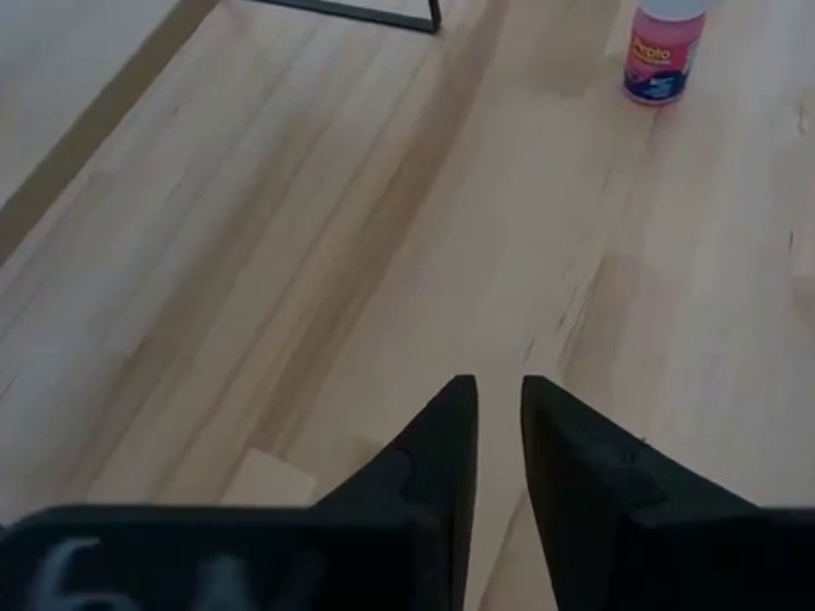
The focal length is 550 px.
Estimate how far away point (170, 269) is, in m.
0.333
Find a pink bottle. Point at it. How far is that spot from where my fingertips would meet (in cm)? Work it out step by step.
Where the fingertips would meet: at (508, 407), depth ≈ 11.0 cm
Pink bottle: at (664, 50), depth ≈ 30.2 cm
Forward = object depth − fingertip depth = 30.2 − 11.0 = 19.2 cm
Right of the fingertips ≈ 10.5 cm
Down from the fingertips ≈ -16.3 cm
Straight-line distance = √(forward² + right² + down²) = √(19.2² + 10.5² + (-16.3)²) = 27.3 cm
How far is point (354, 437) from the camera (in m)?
0.273
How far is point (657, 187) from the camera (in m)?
0.310
